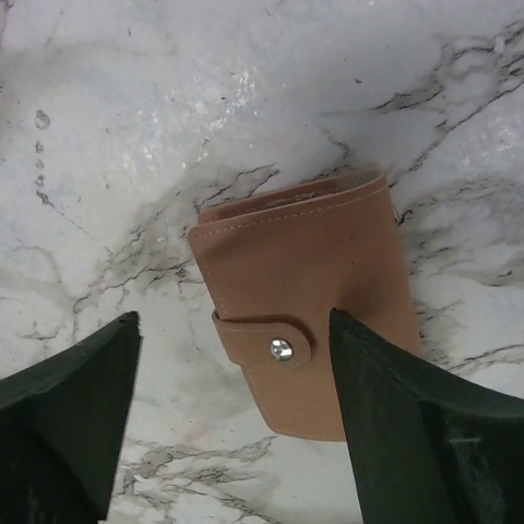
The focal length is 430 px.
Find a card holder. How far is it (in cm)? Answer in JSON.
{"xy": [287, 255], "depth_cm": 14.6}
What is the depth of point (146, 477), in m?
0.284
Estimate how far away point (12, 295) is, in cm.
23.2
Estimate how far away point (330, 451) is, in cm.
22.7
